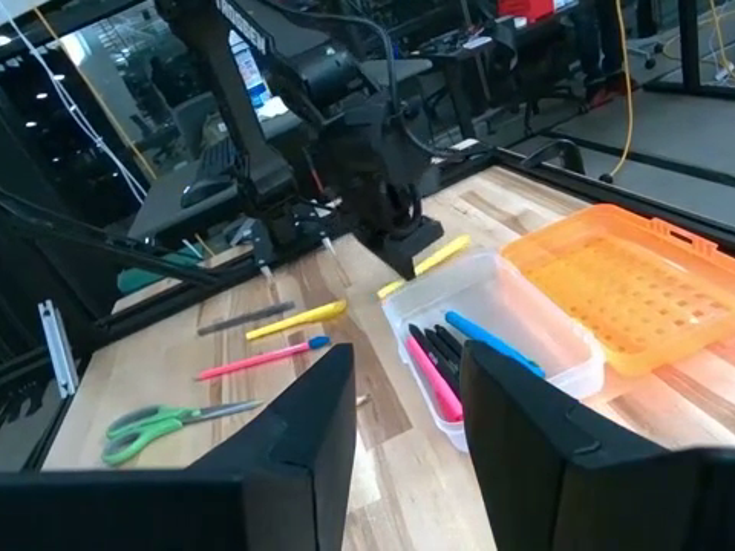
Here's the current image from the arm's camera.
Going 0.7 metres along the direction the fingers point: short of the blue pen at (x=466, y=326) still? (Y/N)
N
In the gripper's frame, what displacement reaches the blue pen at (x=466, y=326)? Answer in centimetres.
right: 8.9 centimetres, down: 15.4 centimetres, forward: 32.3 centimetres
